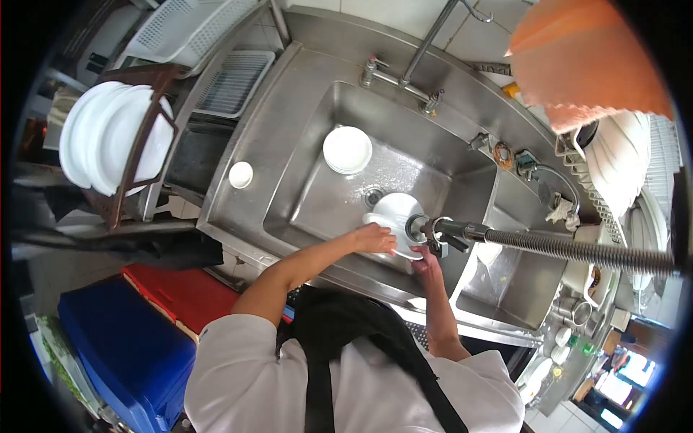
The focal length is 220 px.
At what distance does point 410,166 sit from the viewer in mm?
984

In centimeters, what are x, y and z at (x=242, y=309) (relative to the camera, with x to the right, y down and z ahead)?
(-15.8, 12.6, 27.8)

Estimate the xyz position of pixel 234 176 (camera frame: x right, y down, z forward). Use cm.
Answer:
(-32.5, -13.2, 55.1)

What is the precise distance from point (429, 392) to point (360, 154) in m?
0.81

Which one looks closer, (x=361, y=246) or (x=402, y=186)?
(x=361, y=246)

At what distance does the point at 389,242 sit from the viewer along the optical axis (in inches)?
23.61

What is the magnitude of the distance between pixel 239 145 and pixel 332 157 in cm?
38.1

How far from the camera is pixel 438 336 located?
17.81 inches

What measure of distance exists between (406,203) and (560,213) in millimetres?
730

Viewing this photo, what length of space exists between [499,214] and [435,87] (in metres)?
0.83

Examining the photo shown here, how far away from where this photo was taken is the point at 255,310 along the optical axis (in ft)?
0.91

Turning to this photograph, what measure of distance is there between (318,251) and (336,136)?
53.5 centimetres

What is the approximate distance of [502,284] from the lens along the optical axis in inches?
40.86

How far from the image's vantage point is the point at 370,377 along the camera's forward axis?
0.21m

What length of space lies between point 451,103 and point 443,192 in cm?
47.2

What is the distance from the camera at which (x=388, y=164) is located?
38.99 inches

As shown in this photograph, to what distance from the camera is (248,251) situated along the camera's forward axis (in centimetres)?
56.1

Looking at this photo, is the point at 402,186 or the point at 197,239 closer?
the point at 197,239

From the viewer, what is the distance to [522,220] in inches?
38.93

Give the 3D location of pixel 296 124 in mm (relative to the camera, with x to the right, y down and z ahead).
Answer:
(-161, -289, 593)
